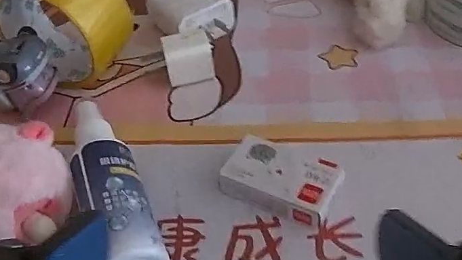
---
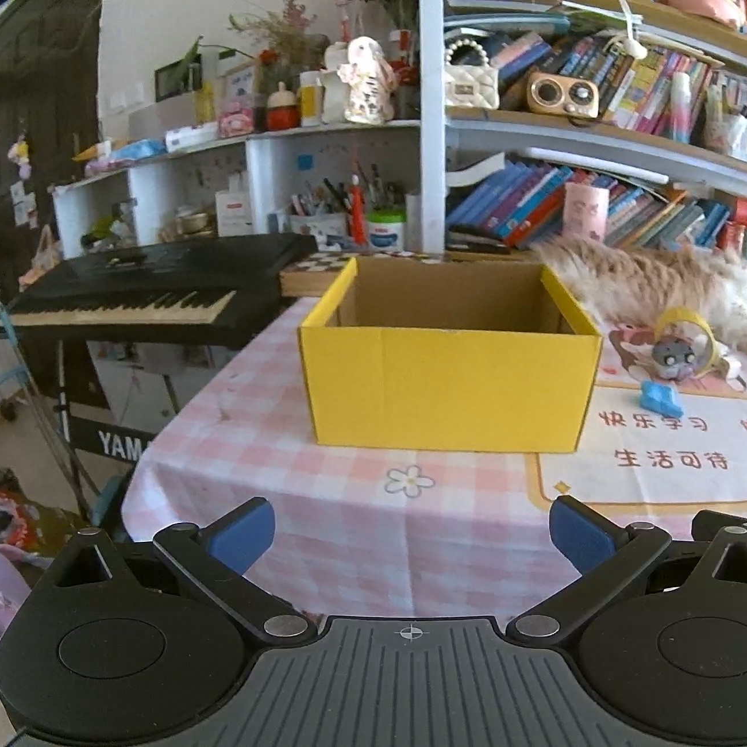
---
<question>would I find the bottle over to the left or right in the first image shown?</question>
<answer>left</answer>
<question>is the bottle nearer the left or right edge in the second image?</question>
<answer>right</answer>
